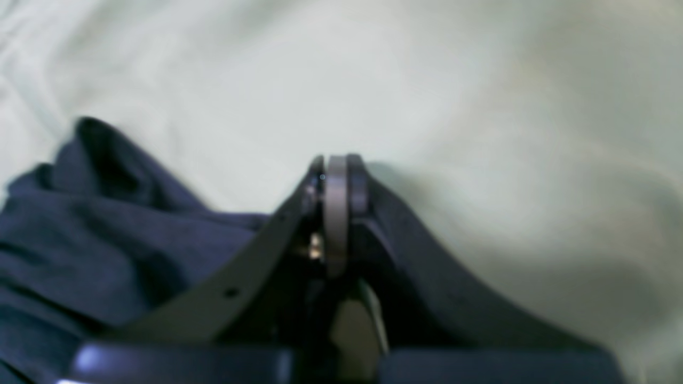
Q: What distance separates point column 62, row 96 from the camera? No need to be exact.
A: Approximately 7 inches.
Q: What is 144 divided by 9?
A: 144 divided by 9 is 16.
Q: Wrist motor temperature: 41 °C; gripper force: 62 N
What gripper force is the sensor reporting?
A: 62 N
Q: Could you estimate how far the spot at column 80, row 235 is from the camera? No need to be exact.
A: Approximately 6 inches.
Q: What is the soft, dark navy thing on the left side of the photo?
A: A piece of cloth
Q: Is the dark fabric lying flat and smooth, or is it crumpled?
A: The dark fabric is crumpled, with visible folds.
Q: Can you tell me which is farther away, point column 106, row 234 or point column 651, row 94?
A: Point column 106, row 234.
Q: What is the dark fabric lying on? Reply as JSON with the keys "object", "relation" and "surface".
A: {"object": "dark fabric", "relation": "on", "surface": "pale surface"}
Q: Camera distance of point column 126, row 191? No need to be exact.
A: Approximately 6 inches.
